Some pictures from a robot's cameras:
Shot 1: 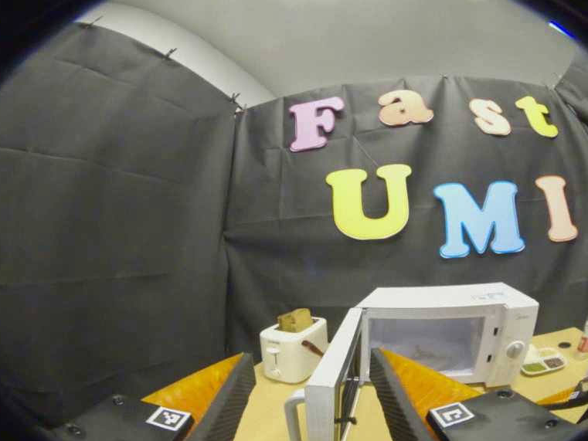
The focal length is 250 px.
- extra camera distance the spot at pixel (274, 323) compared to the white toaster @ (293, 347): 428 millimeters
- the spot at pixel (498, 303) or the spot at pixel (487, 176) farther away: the spot at pixel (487, 176)
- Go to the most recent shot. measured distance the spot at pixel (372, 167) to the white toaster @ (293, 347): 838 millimeters
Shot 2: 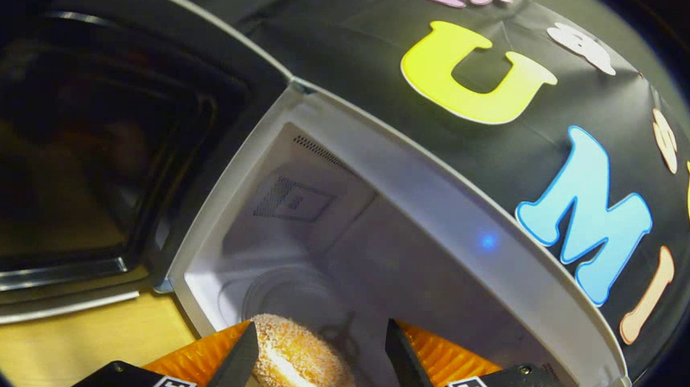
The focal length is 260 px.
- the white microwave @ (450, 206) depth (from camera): 107 millimeters
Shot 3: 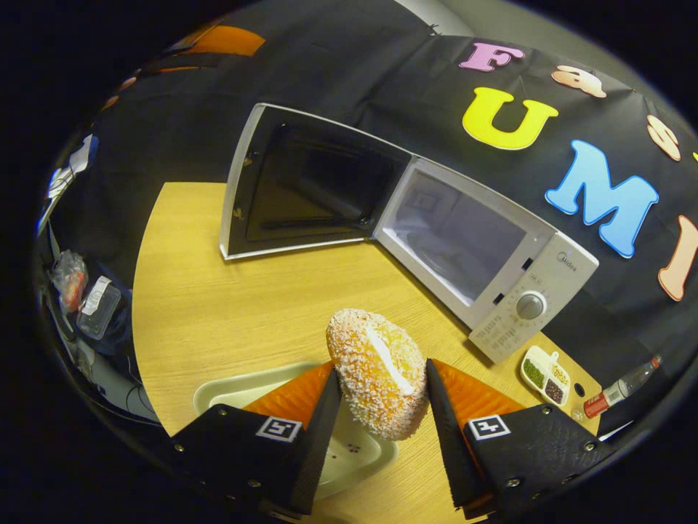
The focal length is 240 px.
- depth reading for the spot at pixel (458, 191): 364 millimeters
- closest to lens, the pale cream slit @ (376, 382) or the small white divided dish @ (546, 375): the pale cream slit
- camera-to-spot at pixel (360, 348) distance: 122 millimeters
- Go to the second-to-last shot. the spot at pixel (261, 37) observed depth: 571 millimeters
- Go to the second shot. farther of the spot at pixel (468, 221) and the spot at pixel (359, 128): the spot at pixel (359, 128)
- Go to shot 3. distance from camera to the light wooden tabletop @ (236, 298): 272 millimeters
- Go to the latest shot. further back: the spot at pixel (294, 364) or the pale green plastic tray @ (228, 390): the spot at pixel (294, 364)
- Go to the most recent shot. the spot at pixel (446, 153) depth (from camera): 702 millimeters
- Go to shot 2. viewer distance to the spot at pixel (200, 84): 105 millimeters
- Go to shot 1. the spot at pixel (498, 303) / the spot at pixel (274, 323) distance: 875 millimeters
